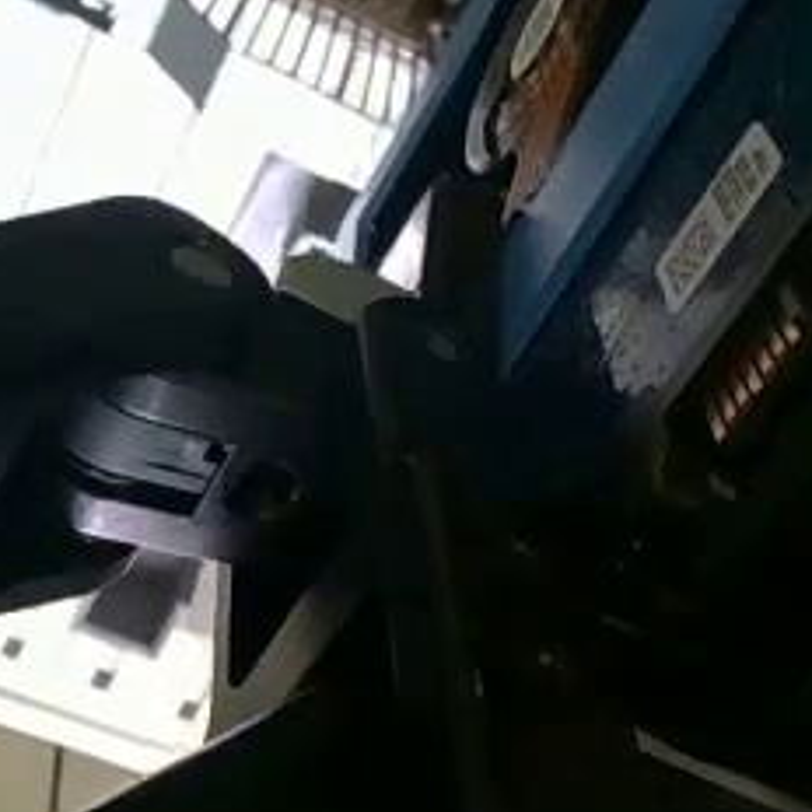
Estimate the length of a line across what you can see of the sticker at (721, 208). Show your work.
True span ~ 1.5 cm
Edge pixels: (661, 296), (769, 141)
Span in pixels = sqrt((769 - 661)**2 + (296 - 141)**2) = 189 px
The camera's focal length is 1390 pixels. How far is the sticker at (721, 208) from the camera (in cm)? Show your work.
Distance = focal length * true span / span in pixels = 1390 * 1.5 / 189 = 11.0 cm
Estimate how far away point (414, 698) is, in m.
0.082
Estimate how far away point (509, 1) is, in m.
0.186
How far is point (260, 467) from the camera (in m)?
0.109
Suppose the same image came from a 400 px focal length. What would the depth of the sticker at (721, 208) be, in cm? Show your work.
Distance = focal length * true span / span in pixels = 400 * 1.5 / 189 = 3.2 cm
